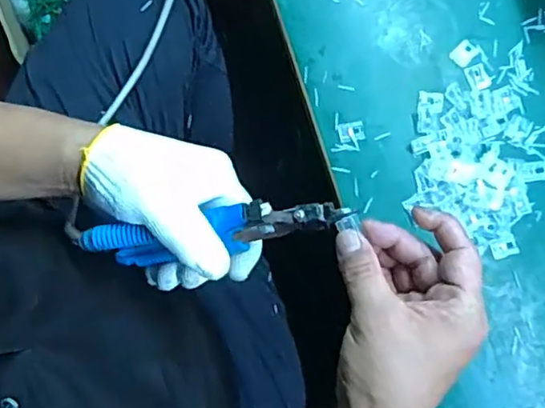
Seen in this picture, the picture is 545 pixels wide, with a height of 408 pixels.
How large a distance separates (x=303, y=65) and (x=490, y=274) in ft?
0.751

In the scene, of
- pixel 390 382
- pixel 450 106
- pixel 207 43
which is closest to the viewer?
pixel 390 382

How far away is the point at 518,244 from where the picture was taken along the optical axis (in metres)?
0.498

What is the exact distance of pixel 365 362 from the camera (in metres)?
0.352

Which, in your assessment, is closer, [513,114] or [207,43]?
[513,114]

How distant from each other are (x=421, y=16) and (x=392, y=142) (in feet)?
0.376

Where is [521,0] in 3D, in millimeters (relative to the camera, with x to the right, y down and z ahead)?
(215, -177, 517)

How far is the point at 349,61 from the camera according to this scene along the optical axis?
0.499m

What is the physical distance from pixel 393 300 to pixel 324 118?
0.183 meters

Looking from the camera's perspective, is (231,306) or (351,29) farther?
(231,306)

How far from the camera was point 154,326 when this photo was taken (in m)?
0.434

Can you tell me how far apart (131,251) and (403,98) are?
255mm

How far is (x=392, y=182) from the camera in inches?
19.54

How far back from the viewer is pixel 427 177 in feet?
1.610

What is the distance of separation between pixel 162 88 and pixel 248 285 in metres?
0.215

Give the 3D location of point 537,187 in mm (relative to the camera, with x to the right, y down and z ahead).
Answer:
(216, -15, 500)

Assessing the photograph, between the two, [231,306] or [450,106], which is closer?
[450,106]

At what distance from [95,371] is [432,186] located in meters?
0.294

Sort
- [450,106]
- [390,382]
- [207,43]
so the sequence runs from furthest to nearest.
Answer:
[207,43] > [450,106] > [390,382]

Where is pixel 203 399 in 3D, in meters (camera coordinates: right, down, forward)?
(-0.050, 0.139, 0.433)

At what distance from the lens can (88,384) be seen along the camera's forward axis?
0.343 metres

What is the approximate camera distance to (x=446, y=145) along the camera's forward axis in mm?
493

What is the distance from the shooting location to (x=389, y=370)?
34.6 cm
